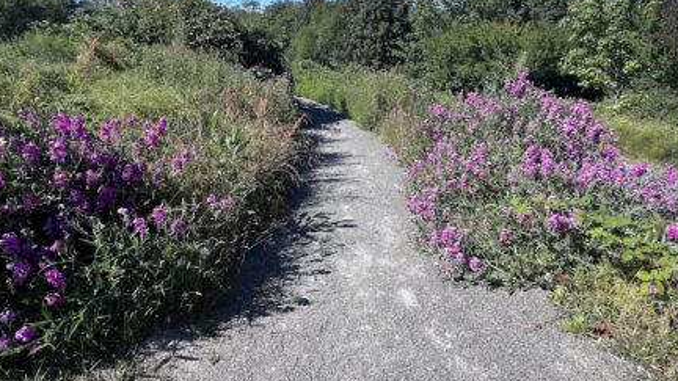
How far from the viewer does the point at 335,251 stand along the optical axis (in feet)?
12.9

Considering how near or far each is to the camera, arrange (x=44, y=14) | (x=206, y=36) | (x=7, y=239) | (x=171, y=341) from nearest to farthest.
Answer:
(x=7, y=239) < (x=171, y=341) < (x=206, y=36) < (x=44, y=14)

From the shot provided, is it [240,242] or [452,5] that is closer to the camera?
[240,242]

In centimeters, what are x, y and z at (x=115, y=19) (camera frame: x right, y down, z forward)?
(-589, -451, 1132)

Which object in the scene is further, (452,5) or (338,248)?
(452,5)

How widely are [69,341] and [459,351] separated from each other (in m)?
2.17

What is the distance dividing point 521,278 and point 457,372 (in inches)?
44.0

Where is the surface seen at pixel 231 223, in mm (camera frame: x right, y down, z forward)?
(-891, 270, 3627)

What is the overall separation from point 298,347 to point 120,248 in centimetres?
122

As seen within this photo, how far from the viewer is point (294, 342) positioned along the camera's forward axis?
2.70 metres

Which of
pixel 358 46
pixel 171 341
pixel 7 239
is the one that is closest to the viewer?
pixel 7 239

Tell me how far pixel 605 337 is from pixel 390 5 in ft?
84.9

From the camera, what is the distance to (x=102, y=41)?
10.2 metres

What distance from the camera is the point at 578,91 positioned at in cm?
2089

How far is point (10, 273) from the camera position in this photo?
2.42 meters

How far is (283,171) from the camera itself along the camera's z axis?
5467mm

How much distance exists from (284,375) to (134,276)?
1117 millimetres

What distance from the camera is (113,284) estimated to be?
8.15ft

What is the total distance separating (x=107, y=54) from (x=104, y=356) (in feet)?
25.6

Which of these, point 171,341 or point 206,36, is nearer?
point 171,341

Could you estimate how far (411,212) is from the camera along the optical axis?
4652mm

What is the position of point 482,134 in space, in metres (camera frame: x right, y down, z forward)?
(1.63, -0.65, 4.95)

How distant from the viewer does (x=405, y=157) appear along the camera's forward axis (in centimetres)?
635
